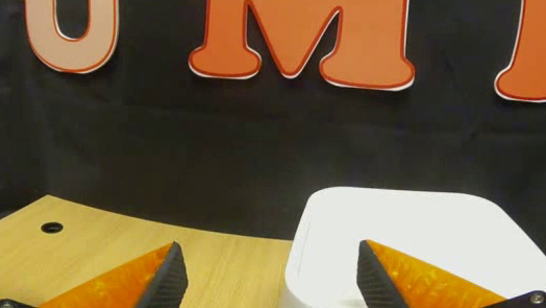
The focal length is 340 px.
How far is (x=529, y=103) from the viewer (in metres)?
0.453

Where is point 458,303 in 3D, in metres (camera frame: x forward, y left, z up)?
(0.098, -0.067, -0.065)

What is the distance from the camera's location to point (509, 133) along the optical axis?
0.485 metres

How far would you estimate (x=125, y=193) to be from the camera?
0.644 meters

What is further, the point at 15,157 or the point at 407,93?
the point at 15,157

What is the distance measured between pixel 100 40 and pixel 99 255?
0.439m

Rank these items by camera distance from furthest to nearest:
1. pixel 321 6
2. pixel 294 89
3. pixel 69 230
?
1. pixel 69 230
2. pixel 294 89
3. pixel 321 6

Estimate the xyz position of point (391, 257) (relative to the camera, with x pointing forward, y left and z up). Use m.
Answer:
(0.140, -0.053, -0.055)

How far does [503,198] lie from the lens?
0.552m

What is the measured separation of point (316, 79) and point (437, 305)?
41.7 cm

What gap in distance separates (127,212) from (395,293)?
0.673 metres

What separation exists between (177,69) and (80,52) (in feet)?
0.649

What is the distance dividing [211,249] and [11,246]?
0.406m

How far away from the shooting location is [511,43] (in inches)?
15.98

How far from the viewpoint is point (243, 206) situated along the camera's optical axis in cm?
61.3

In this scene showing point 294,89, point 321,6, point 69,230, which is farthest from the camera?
point 69,230

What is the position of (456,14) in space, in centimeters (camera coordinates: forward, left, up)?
(39.6, -27.4, 22.0)

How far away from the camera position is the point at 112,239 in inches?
23.43

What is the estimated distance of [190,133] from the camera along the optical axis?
546 mm

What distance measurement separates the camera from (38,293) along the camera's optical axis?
39.7cm

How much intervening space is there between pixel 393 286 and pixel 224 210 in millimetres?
530

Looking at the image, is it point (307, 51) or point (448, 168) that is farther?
point (448, 168)

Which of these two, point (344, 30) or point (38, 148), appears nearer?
point (344, 30)
